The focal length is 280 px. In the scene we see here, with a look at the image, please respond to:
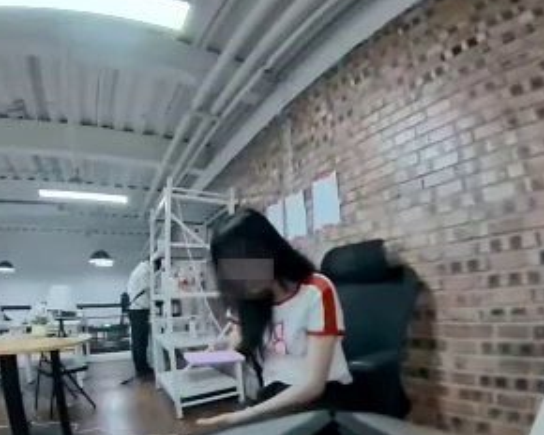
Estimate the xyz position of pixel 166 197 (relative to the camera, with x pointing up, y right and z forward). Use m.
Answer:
(0.172, -0.849, 2.291)

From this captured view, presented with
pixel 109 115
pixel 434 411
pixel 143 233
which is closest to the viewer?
pixel 434 411

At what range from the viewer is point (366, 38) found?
1419mm

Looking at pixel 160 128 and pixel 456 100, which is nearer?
pixel 456 100

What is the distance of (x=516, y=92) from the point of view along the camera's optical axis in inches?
29.28

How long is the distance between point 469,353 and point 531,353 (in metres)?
0.21

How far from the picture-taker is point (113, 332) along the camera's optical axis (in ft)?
13.45

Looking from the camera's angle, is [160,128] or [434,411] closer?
[434,411]

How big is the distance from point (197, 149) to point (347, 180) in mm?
1989

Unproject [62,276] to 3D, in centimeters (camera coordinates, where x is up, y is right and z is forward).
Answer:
(-77.8, -330.2, 398.9)

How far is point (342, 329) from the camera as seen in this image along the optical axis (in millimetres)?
731

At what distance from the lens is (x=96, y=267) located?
14.195 feet

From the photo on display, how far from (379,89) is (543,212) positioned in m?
0.93

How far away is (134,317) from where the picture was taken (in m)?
3.04

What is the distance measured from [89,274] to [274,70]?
408.4cm

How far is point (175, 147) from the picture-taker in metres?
2.91

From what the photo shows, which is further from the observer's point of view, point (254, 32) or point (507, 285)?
point (254, 32)

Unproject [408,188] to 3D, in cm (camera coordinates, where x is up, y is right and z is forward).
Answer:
(13.5, 55.1, 109.3)

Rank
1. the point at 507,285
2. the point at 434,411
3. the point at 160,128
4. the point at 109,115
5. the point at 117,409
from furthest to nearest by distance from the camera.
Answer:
the point at 160,128, the point at 109,115, the point at 117,409, the point at 434,411, the point at 507,285

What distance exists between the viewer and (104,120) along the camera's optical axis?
2.98 meters

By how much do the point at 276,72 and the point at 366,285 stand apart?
1.91 meters

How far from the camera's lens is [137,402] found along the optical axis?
2130mm

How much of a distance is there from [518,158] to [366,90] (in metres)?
0.84
